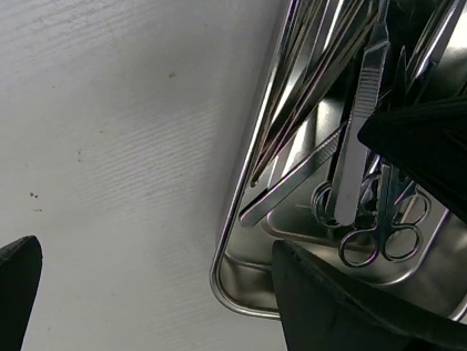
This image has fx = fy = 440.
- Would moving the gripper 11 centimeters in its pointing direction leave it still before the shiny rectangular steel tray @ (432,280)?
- No.
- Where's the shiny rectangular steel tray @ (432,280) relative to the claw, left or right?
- Right.
